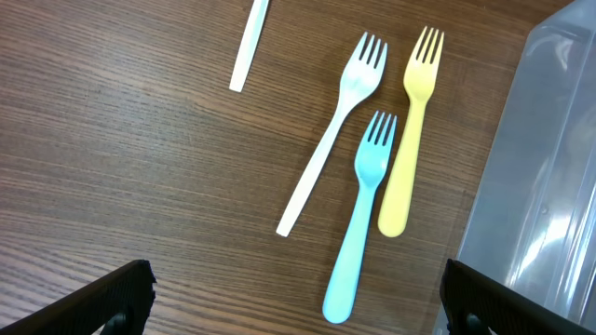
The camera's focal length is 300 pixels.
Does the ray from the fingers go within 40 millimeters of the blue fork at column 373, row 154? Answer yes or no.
no
